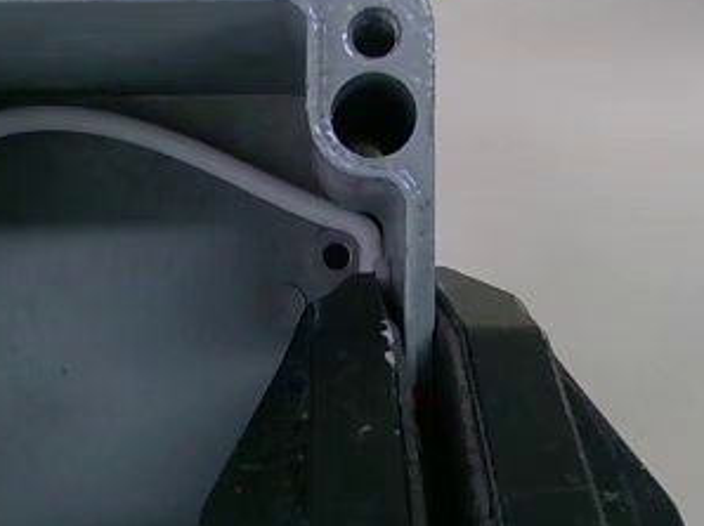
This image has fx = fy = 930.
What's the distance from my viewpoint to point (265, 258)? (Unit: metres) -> About 0.116 m.
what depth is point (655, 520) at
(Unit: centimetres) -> About 6.8 cm.
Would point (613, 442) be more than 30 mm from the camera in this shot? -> Yes.
